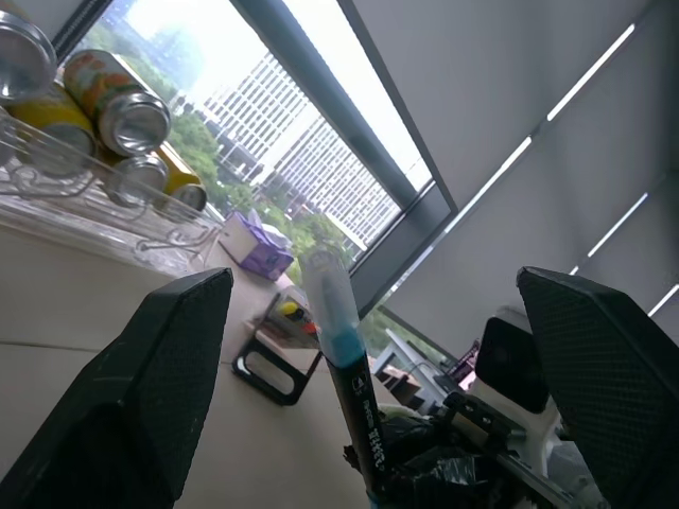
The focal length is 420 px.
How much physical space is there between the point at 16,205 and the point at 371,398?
299mm

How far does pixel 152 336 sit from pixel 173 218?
0.395m

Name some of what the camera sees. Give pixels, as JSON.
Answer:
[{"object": "cap", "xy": [328, 287]}]

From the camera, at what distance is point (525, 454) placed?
0.222 m

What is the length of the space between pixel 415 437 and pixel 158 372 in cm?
17.3

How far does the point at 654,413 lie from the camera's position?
0.198 feet

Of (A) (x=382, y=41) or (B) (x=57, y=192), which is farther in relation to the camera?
(A) (x=382, y=41)

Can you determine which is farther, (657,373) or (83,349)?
(83,349)

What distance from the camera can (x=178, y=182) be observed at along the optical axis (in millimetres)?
434

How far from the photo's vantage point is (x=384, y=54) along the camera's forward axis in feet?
2.743

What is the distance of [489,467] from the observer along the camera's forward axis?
0.662 feet

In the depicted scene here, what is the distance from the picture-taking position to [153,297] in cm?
7.4

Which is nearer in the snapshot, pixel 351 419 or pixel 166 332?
pixel 166 332

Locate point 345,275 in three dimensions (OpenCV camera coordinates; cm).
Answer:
(0.2, 0.7, 15.2)

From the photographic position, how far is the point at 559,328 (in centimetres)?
8.4

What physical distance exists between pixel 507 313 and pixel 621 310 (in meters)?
0.166

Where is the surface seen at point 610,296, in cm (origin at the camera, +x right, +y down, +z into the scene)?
(4.8, 0.7, 7.4)

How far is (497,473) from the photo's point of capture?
202mm
